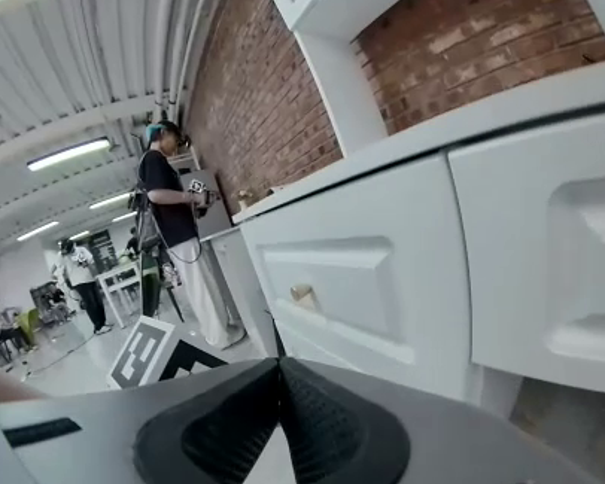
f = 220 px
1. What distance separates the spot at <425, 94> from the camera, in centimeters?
Around 62.2 cm
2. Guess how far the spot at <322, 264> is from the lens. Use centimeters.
Around 24.9 cm
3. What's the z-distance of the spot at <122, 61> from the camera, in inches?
Around 64.1 in
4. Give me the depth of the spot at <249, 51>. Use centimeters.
Around 120.7 cm
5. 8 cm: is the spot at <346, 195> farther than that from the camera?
Yes
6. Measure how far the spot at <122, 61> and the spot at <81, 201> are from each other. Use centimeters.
Around 318.3 cm
